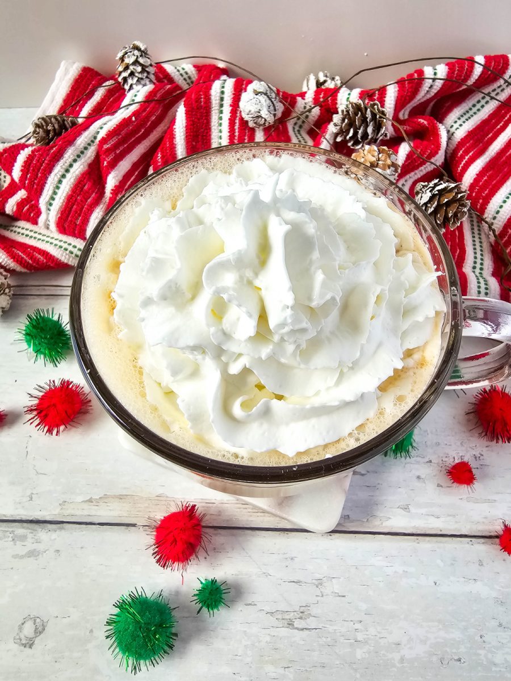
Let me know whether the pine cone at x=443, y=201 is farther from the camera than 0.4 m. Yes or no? No.
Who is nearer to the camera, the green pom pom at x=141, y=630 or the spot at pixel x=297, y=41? I'd say the green pom pom at x=141, y=630.
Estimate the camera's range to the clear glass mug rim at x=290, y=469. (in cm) I'd say 20.8 cm.
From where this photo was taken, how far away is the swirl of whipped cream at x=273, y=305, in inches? Close to 7.8 in.
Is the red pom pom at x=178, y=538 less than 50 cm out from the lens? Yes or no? Yes.
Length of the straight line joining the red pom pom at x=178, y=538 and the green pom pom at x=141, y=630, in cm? I get 2.9 cm.
